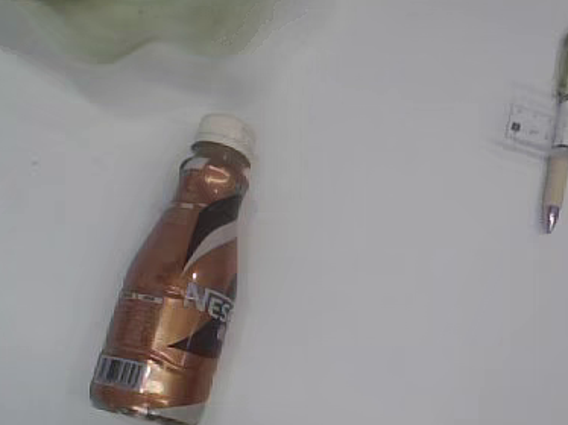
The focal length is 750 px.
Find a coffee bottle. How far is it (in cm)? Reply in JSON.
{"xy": [179, 311], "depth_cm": 36.0}
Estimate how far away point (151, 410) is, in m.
0.353
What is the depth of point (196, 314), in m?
0.364
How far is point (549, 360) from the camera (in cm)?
44.8
